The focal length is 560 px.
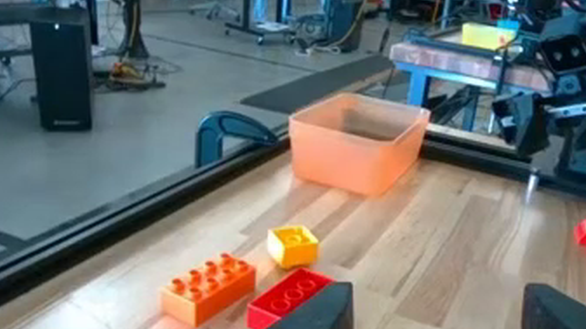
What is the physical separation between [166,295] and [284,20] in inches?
207.68

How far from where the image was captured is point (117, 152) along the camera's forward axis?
319.8cm

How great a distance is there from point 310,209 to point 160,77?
412.1 centimetres

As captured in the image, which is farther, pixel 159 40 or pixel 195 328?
pixel 159 40

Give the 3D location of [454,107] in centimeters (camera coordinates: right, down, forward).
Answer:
(65.5, -23.5, 223.8)

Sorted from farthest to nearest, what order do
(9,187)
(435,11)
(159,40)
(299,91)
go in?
(159,40), (435,11), (299,91), (9,187)

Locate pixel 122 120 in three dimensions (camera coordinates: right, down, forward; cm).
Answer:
(-100.4, -25.3, 368.2)

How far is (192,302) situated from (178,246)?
0.374 ft

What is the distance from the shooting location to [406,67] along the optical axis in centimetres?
178.0

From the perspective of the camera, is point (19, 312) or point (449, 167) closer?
point (19, 312)

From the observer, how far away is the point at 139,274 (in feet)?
1.482

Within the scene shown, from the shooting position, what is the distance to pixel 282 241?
0.474 m

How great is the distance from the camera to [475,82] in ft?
5.547

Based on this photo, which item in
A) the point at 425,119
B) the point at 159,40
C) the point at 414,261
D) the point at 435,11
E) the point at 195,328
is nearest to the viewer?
the point at 195,328

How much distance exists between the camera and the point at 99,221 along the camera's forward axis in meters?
0.495

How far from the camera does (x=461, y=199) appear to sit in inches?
24.93

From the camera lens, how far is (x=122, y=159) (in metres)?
3.122

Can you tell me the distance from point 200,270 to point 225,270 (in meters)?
0.018

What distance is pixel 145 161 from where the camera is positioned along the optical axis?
311.8 cm

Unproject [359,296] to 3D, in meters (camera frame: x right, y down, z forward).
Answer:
(0.052, 0.104, 0.435)

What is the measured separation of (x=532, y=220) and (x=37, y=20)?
10.704ft

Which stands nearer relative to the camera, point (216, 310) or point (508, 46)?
point (216, 310)

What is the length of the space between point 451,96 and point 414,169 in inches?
59.30
